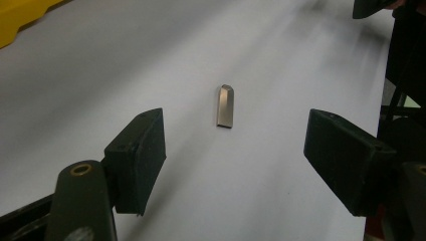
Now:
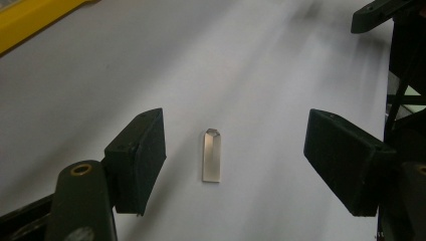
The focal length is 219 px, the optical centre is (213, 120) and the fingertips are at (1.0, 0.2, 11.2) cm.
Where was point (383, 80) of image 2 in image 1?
[381, 72]
